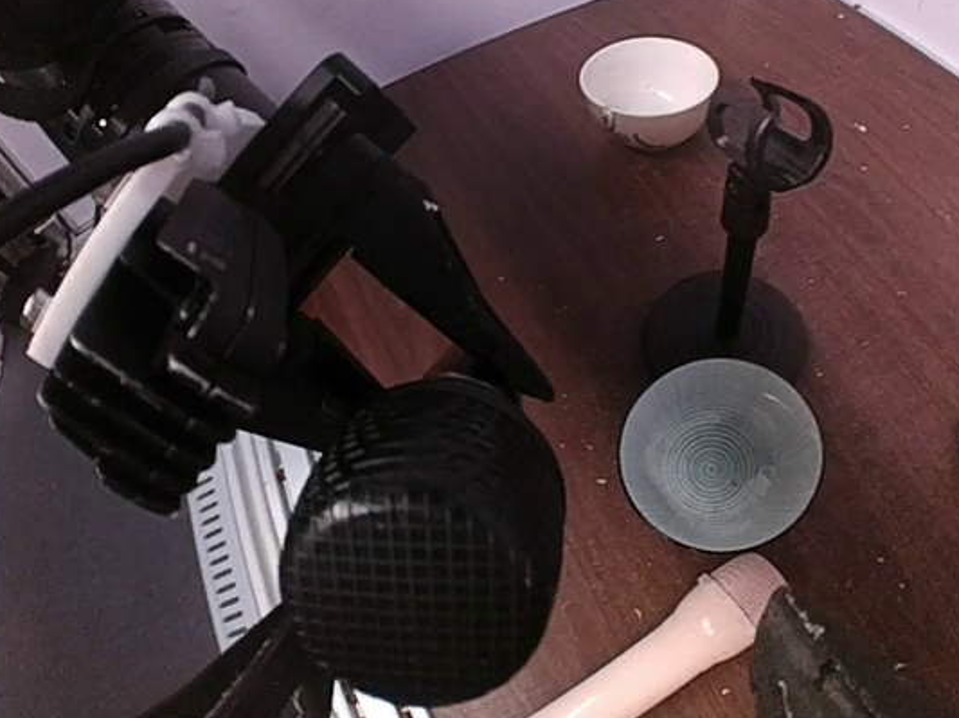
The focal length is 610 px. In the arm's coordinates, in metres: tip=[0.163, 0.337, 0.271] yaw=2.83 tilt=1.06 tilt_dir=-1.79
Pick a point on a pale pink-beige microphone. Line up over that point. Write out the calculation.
Pale pink-beige microphone: at (713, 621)
Spot straight below the gripper: (542, 629)
Error right in the picture ≈ 0.052 m
Error up in the picture ≈ 0.021 m
Picture right, in the arm's axes = (cos(yaw), sin(yaw)) = (cos(2.83), sin(2.83)) = (-0.952, 0.307)
Picture up, in the arm's axes = (-sin(yaw), cos(yaw)) = (-0.307, -0.952)
Move = error right × picture right + error up × picture up = 0.052 × (-0.952, 0.307) + 0.021 × (-0.307, -0.952) = (-0.056, -0.004) m
Goal = tip + move = (0.163, 0.337) + (-0.056, -0.004) = (0.107, 0.333) m
Length of the move = √((-0.056)² + (-0.004)²) = 0.056 m
Already lined up (within 0.02 m)? 0.056 ≥ 0.02, so no
